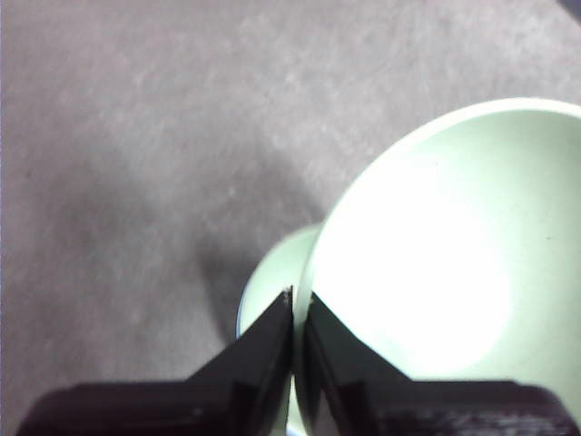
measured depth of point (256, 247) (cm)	35
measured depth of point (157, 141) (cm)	37
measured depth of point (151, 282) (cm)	31
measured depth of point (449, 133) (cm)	15
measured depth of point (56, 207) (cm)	32
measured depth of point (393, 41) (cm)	54
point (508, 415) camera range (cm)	5
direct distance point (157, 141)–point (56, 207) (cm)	10
